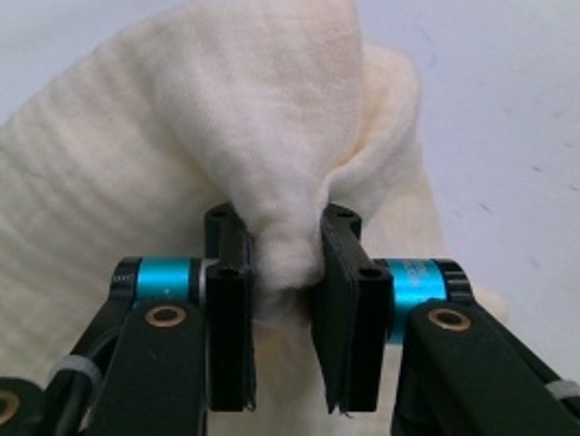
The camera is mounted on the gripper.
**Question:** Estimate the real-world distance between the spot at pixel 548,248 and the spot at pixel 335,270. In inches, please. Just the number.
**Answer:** 7.1

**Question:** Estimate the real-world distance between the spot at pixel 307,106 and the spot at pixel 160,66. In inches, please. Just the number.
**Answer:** 1.3

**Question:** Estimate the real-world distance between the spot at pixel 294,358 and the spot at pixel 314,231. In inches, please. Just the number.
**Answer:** 1.1

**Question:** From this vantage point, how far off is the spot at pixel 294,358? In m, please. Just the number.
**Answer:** 0.099

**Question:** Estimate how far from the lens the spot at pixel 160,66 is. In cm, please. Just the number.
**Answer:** 10.2

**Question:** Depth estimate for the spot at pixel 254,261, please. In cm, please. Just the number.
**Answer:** 9.3

